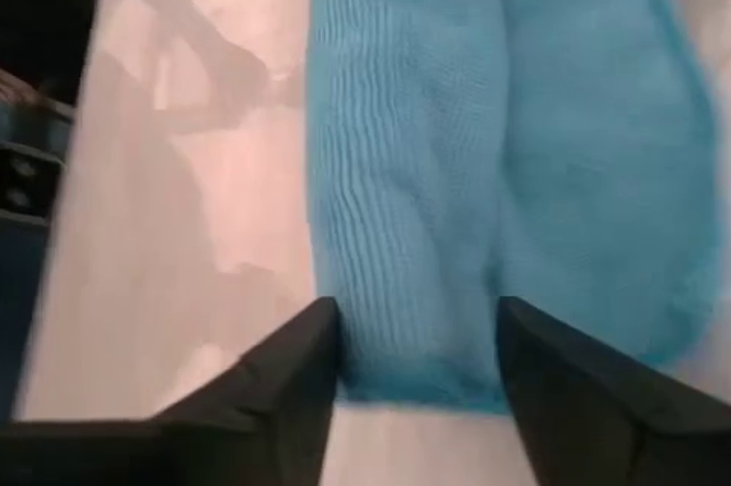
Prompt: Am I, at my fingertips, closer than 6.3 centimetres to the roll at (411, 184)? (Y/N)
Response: Y

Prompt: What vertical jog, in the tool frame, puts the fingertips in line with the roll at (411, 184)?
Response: up: 2.6 centimetres

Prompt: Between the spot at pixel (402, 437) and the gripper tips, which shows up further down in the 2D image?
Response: the spot at pixel (402, 437)

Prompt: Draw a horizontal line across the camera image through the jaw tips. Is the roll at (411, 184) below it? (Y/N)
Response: N

